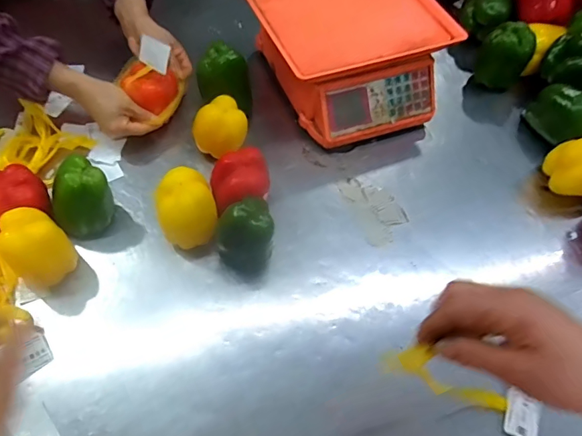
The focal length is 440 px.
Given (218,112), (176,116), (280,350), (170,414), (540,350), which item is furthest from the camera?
(176,116)

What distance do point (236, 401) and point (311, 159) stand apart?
0.388m

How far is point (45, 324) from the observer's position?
53.4 centimetres

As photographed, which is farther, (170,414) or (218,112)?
(218,112)

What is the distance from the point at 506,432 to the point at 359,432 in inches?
6.92

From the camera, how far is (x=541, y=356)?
0.951ft

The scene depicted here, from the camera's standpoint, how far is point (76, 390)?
0.508 meters

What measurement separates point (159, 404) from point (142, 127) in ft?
1.297

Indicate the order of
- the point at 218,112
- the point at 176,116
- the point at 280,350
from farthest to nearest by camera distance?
the point at 176,116 → the point at 218,112 → the point at 280,350

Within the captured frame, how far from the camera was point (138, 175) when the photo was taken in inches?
26.29

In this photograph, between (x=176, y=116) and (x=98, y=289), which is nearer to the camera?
(x=98, y=289)

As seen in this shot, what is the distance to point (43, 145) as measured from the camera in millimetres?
665

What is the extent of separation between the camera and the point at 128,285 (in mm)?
577

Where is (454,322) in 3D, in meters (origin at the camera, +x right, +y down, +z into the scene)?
(0.115, 0.074, 0.316)

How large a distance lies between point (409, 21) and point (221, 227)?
1.567 ft

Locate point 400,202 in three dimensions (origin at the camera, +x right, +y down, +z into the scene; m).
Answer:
(0.168, -0.024, 0.701)

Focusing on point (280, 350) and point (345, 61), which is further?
point (345, 61)

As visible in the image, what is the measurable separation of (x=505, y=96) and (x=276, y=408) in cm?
69.0

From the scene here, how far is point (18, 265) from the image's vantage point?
50.5 cm

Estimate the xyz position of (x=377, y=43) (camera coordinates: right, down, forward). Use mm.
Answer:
(134, -275, 720)

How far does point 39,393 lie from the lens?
0.498 m

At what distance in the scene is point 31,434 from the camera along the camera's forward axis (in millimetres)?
471

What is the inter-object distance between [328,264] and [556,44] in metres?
0.561
